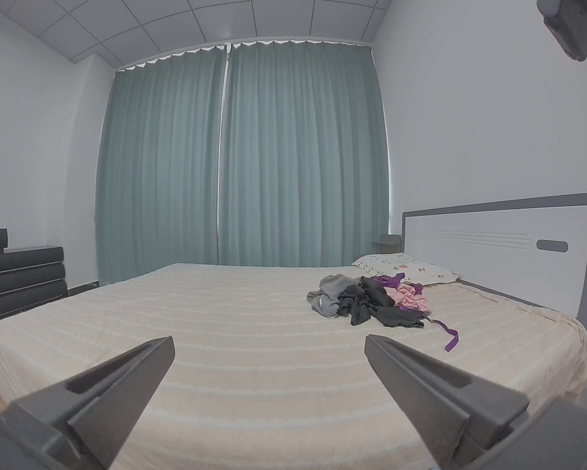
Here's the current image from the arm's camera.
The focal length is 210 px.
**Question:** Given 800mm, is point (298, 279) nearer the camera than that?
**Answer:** No

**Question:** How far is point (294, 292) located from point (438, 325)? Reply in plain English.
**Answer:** In the real scene, point (294, 292) and point (438, 325) are separated by 628mm, point to point.

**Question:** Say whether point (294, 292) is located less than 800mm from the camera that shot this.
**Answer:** No

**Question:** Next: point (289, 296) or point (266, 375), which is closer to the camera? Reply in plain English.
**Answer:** Weighing point (289, 296) against point (266, 375) for camera distance, the nearer is point (266, 375).

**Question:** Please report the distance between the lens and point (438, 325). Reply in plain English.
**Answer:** Point (438, 325) appears at a camera distance of 594mm.

